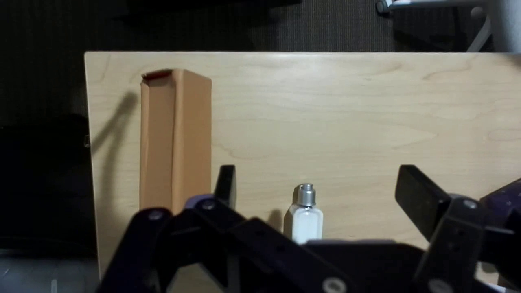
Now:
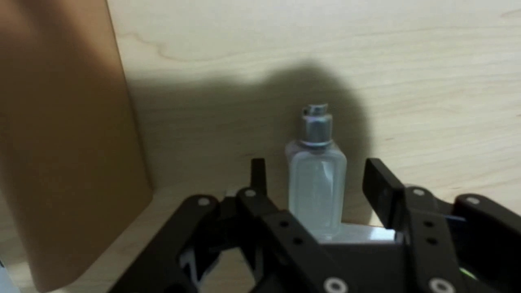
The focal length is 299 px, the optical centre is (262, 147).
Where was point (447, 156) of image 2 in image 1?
[378, 219]
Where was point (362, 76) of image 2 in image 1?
[329, 172]
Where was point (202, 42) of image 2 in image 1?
[252, 150]
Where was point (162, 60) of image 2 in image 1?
[231, 157]
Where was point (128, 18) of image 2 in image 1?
[219, 138]
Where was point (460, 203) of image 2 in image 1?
on the gripper
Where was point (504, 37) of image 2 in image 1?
[395, 157]
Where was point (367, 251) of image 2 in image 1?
on the gripper
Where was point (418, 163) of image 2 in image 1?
[362, 223]
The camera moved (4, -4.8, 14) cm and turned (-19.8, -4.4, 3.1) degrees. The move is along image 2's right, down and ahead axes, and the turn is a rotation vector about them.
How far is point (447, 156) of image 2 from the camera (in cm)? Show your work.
Same point in image 1: (378, 219)
Lens distortion: small
Corrected for the turn = (378, 219) rotated by (19.8, 4.4, -3.1) degrees = (404, 108)
Shift in y = 108 - 156 = -48 px
Pixels from centre = 108 - 147 = -39 px
Depth = (focal length × move down - pixels from centre × move ahead) / shift = (299 × (-4.8) - (-39) × 14) / (-48) = (-1435.2 - (-546)) / (-48) = -889.2 / (-48) = 18.5 cm
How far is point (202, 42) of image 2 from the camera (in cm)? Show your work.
Same point in image 1: (252, 150)
Lens distortion: small
Corrected for the turn = (252, 150) rotated by (19.8, 4.4, -3.1) degrees = (273, 43)
Shift in x = 273 - 202 = 71 px
Pixels from centre = 273 - 262 = 11 px
Depth = (focal length × move right - pixels from centre × move ahead) / shift = (299 × 4 - 11 × 14) / 71 = (1196 - 154) / 71 = 1042 / 71 = 14.7 cm
